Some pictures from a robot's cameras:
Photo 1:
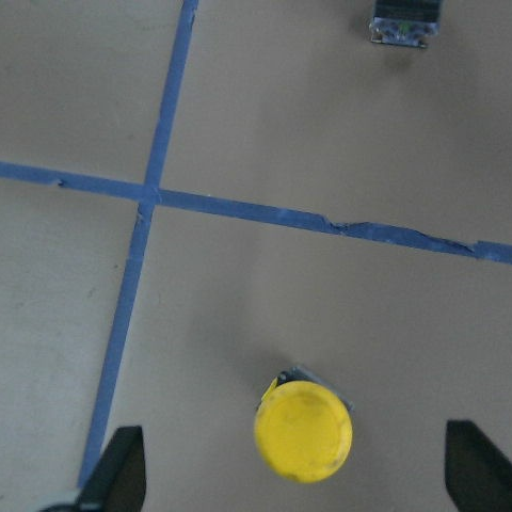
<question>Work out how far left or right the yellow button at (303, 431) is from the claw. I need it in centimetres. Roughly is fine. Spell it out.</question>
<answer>one centimetre right</answer>
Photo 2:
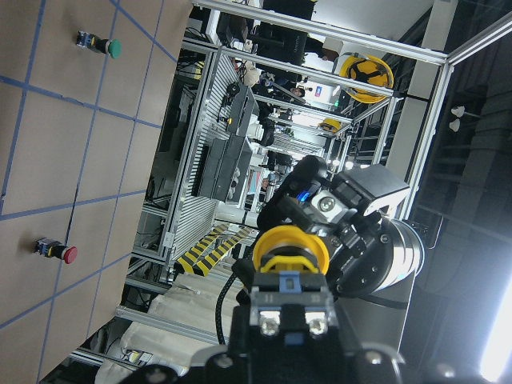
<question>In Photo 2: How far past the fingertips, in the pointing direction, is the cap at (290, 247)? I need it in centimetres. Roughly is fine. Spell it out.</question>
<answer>three centimetres</answer>
